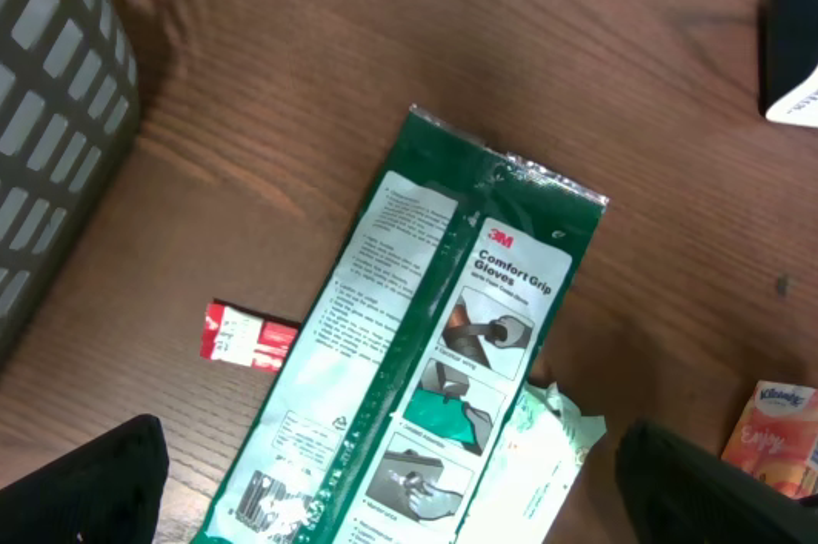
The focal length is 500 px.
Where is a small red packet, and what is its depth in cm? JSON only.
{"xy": [249, 338], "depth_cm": 30.4}
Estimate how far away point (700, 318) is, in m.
0.347
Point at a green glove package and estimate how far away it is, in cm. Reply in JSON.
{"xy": [362, 460], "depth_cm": 28.4}
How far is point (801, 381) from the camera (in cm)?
35.1
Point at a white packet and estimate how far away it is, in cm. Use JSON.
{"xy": [549, 437], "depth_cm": 29.4}
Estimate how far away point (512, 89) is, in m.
0.351
